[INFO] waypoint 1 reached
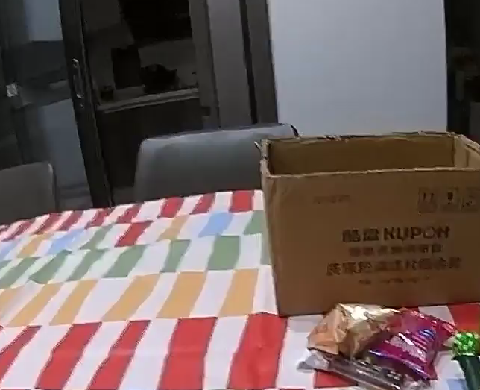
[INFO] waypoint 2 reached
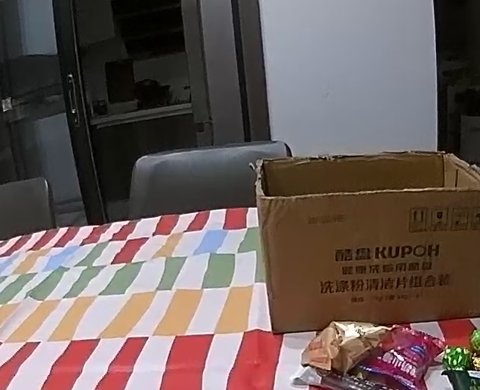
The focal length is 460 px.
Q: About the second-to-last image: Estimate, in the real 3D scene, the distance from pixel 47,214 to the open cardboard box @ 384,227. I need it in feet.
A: 2.6 ft
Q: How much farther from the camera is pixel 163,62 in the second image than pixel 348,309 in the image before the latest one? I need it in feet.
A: 11.4 ft
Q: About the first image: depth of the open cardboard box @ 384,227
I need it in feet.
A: 1.3 ft
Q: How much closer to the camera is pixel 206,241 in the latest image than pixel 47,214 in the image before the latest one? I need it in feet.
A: 0.7 ft
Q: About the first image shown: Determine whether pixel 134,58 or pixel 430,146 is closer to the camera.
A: pixel 430,146
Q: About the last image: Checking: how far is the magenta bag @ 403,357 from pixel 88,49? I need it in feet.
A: 13.4 ft
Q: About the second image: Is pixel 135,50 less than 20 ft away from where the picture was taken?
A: yes
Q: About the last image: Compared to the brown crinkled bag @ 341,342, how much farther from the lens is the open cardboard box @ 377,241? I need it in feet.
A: 0.2 ft
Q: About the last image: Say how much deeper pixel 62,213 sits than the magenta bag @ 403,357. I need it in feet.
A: 5.2 ft
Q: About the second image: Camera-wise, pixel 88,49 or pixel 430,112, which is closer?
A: pixel 430,112
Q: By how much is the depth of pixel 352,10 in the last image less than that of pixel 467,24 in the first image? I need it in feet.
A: 7.0 ft
